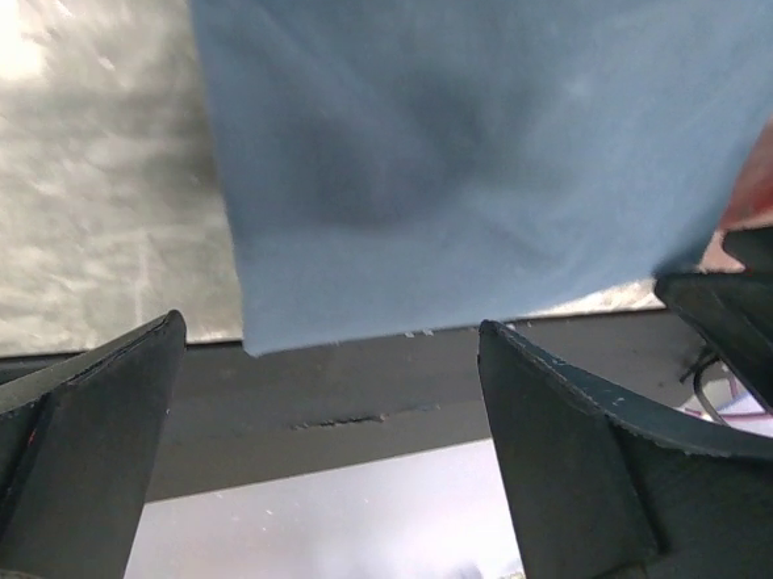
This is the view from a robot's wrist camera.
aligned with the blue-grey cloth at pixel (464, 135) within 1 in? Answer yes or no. No.
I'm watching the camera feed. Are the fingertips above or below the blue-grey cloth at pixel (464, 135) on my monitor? Below.
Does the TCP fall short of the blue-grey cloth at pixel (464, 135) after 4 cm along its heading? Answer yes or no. Yes.
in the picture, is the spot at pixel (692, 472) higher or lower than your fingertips Lower.
